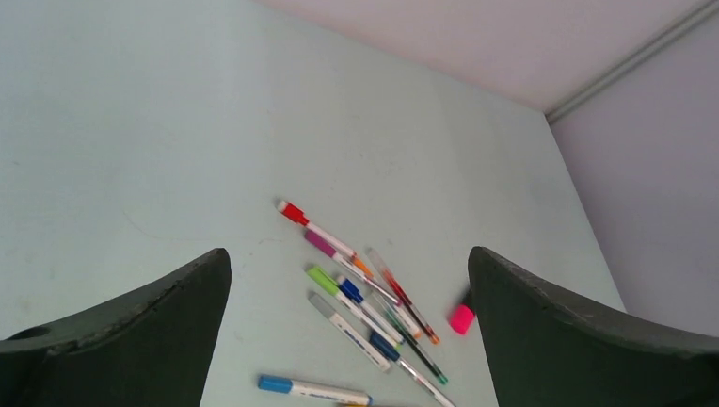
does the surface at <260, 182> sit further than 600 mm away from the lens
Nope.
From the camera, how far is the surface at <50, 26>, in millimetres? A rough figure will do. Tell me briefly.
Looking through the camera, the surface at <50, 26> is about 422 mm away.
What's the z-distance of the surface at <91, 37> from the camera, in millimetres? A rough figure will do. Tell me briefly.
In this image, the depth of the surface at <91, 37> is roughly 442 mm.
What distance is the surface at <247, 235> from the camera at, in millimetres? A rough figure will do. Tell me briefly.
The range from the camera to the surface at <247, 235> is 438 mm.
